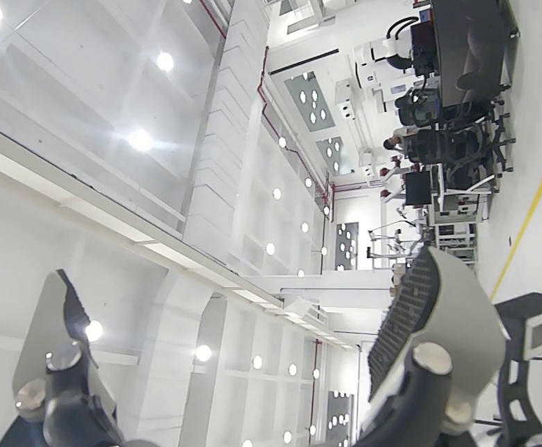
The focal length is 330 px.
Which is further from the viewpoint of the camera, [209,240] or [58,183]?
[209,240]

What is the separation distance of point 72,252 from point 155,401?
6.938 feet

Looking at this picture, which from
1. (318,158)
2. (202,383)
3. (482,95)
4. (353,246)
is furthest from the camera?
(318,158)

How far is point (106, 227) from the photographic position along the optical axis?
3.509 meters

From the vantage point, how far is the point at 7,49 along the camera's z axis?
3241 millimetres

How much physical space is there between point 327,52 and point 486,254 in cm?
497.8

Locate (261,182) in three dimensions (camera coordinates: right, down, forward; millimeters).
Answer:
(-179, -847, 6778)

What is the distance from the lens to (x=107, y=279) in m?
3.841

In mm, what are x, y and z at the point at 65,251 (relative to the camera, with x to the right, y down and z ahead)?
(-2336, 296, 3463)

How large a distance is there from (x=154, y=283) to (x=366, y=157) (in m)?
5.503

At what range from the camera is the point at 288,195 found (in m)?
7.614

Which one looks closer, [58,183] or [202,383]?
[58,183]

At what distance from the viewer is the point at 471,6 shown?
3439 mm

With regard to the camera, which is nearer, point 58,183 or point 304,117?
point 58,183

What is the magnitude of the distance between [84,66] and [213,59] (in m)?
2.820

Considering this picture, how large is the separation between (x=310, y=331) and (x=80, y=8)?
258.80 inches

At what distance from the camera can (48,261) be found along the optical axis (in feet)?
10.810

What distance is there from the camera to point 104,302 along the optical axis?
3.773 m

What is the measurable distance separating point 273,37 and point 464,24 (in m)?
5.130

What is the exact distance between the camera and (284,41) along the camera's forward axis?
293.67 inches

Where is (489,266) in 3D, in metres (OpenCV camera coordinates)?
(3.446, 0.670, 5.651)

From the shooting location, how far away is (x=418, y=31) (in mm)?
3738

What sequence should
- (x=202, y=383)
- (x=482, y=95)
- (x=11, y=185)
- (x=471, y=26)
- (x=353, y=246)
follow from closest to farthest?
(x=11, y=185) → (x=471, y=26) → (x=482, y=95) → (x=202, y=383) → (x=353, y=246)
